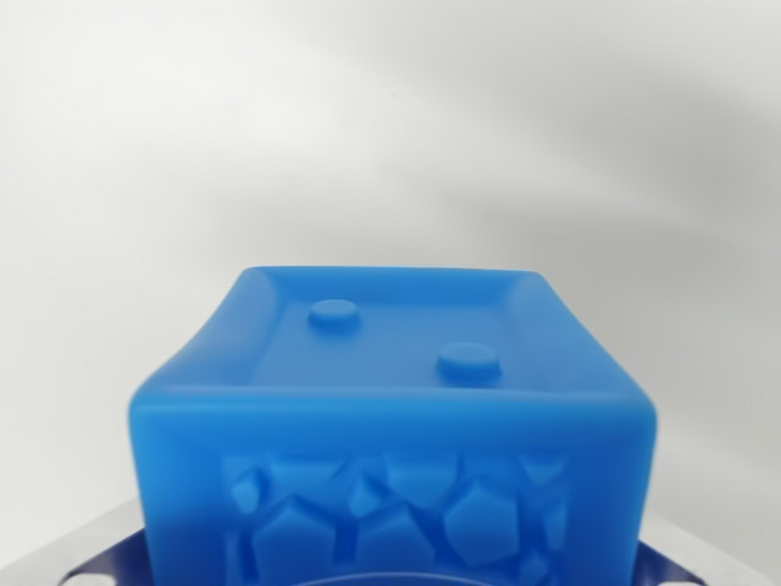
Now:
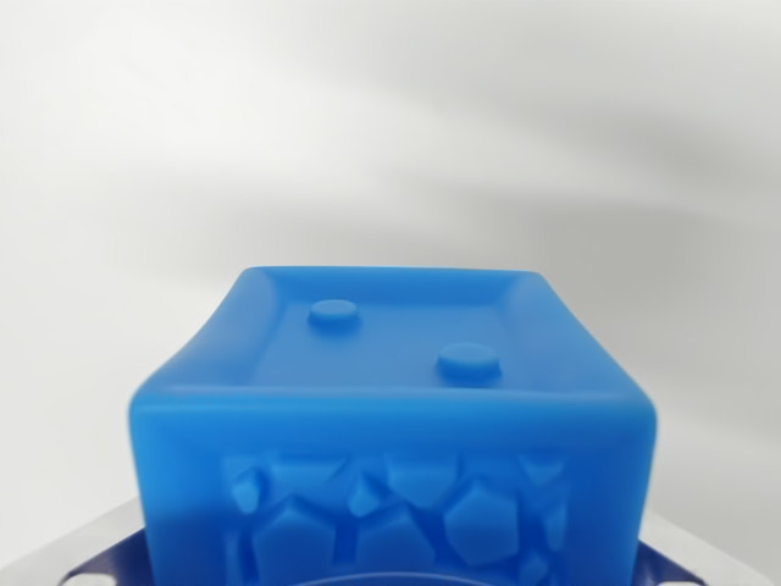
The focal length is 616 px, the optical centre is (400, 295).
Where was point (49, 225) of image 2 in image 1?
out of view
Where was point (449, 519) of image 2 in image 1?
moved
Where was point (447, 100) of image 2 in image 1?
hidden
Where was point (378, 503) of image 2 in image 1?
moved
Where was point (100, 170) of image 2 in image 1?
out of view
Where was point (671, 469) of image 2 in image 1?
out of view
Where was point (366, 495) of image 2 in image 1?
moved
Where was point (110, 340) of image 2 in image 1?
out of view
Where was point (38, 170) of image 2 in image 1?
out of view
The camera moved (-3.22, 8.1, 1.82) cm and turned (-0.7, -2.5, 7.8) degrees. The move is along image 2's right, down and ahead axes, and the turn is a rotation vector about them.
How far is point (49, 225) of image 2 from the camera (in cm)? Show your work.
Match in image 1: out of view, so can't triangulate
Depth by eye ≈ 23.9 cm
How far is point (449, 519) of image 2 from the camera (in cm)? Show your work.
Match in image 1: it moved, so can't triangulate
Depth by eye ≈ 7.2 cm
